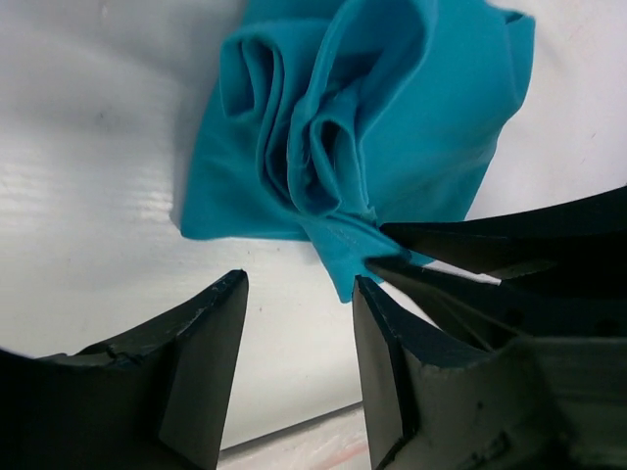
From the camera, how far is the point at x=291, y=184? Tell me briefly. Measured from the camera, the point at x=291, y=184 is 14.8 centimeters away.
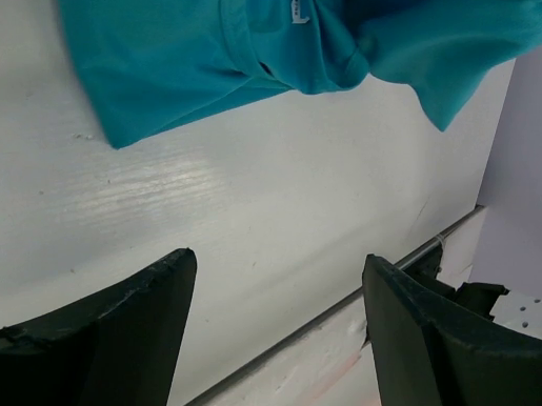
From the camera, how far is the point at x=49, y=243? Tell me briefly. Measured from the camera, the point at x=49, y=243 is 22.6 centimeters away.
